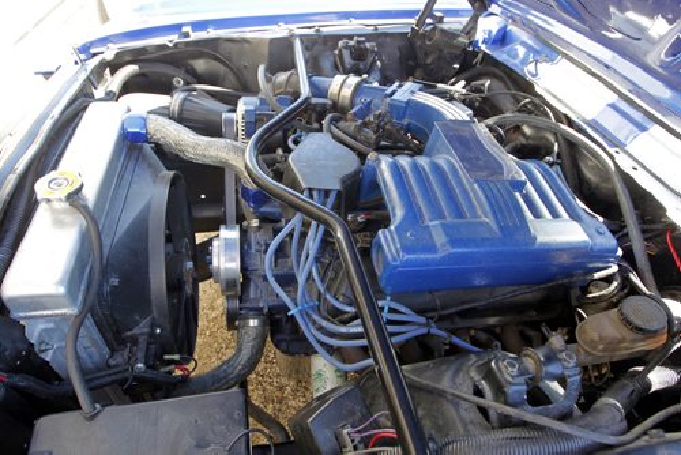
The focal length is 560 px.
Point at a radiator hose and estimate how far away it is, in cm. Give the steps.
Pixel: (198, 146)
Opposite edges: (147, 126), (254, 185)
Size in the image = sqrt((254 - 147)^2 + (185 - 126)^2) = 122 px
Physical size ≈ 25.6 cm
Distance = focal length * physical size / size in the image = 560 * 25.6 / 122 = 117.5 cm
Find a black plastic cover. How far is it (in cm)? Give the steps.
Pixel: (323, 164)
Opposite edges: (289, 160), (360, 168)
Size in the image = sqrt((360 - 289)^2 + (168 - 160)^2) = 71 px
Physical size ≈ 13.5 cm
Distance = focal length * physical size / size in the image = 560 * 13.5 / 71 = 106.5 cm
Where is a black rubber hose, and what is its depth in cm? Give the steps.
Pixel: (85, 311)
Opposite edges: (85, 414), (87, 207)
Size in the image = sqrt((87 - 85)^2 + (414 - 207)^2) = 207 px
Physical size ≈ 30.7 cm
Distance = focal length * physical size / size in the image = 560 * 30.7 / 207 = 83.1 cm
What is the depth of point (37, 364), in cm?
92.0
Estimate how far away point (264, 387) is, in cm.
157.8
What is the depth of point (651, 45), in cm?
114.0
